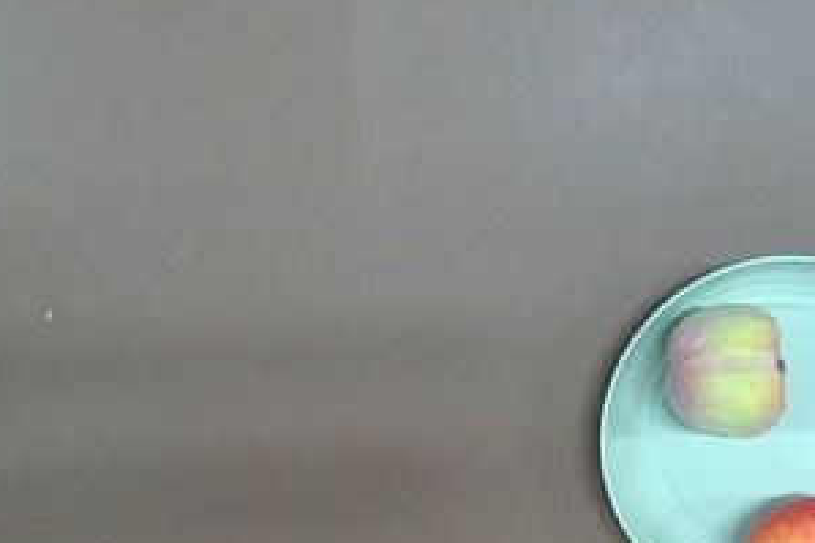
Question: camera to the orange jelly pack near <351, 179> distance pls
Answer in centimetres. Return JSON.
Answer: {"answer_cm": null}

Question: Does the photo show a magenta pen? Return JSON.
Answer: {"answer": false}

